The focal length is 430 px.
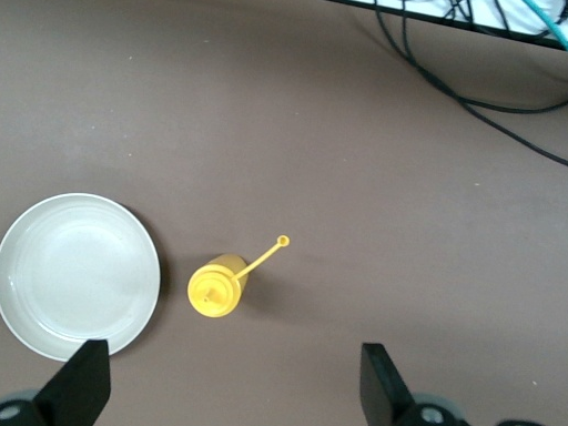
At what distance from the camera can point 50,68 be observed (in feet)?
1.719

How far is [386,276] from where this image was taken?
0.531 meters

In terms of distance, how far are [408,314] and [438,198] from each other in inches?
5.79

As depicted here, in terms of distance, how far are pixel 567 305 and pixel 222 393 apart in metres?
0.433

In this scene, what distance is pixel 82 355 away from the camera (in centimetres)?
13.4

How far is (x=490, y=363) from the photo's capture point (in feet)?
1.751

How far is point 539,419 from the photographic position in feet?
1.753

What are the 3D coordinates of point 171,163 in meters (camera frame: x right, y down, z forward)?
(-0.140, -0.062, 0.526)

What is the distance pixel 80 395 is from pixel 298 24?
50.9cm

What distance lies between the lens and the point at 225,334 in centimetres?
52.4

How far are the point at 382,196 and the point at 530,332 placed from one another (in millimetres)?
244

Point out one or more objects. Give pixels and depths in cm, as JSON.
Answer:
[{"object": "beige plate", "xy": [75, 273], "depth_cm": 51.3}, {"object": "bottle", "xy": [219, 287], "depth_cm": 38.1}]

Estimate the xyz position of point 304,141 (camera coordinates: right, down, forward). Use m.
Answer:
(0.025, -0.089, 0.531)

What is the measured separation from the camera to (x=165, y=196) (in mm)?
525

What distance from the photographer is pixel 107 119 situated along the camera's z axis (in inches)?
20.66
